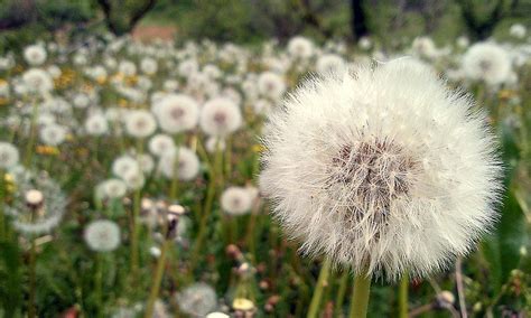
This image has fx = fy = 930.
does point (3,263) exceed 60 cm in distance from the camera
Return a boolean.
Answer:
false
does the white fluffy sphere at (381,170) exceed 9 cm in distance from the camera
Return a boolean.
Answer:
true
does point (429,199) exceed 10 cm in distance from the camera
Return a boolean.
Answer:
true
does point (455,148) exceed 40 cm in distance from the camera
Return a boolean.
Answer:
false
